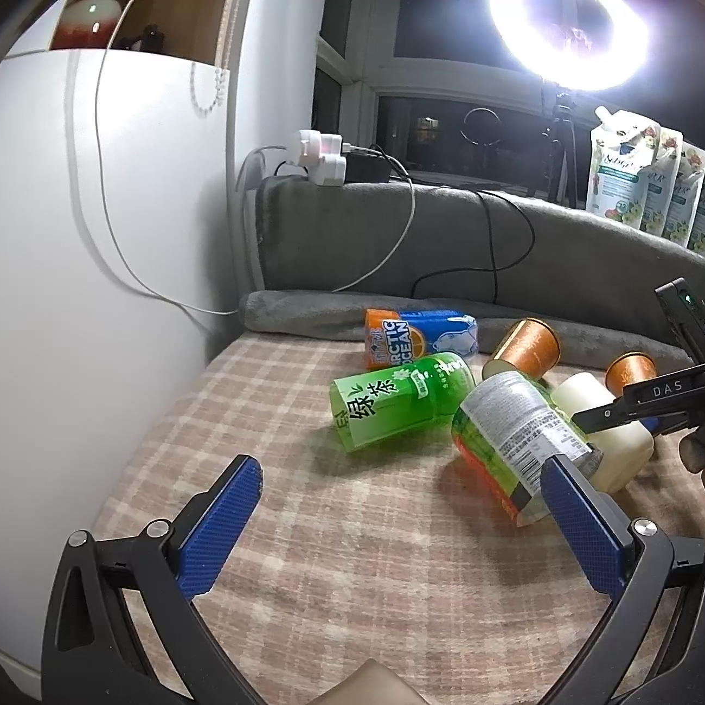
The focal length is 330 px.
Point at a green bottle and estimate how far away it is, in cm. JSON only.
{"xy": [379, 405], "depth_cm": 25.6}
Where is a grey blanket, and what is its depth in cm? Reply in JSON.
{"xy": [313, 314], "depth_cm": 41.9}
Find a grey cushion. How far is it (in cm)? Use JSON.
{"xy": [593, 270], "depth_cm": 39.9}
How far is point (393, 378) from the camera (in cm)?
27.6
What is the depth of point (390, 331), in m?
0.352
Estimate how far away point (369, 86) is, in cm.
86.1
